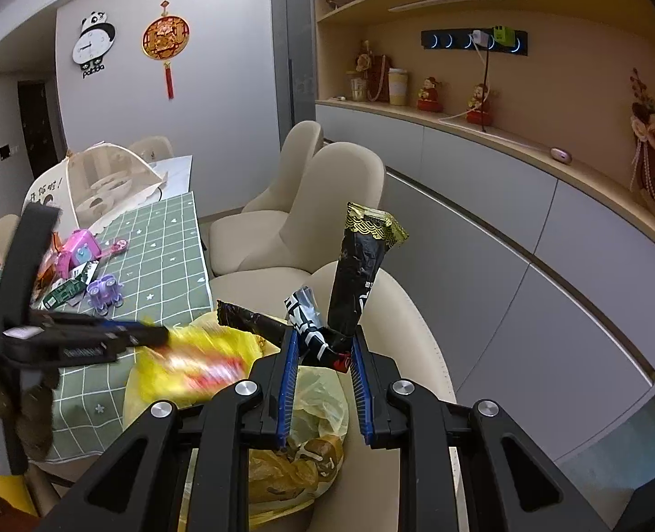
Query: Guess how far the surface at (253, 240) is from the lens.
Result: 113.3 centimeters
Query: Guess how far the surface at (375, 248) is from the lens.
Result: 10.9 centimeters
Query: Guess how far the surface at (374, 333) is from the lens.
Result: 24.3 centimeters
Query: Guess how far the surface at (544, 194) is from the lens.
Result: 42.2 centimeters
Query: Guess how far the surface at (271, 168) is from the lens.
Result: 226.1 centimeters
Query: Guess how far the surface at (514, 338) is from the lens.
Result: 56.6 centimeters
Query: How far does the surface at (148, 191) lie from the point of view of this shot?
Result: 78.4 centimeters
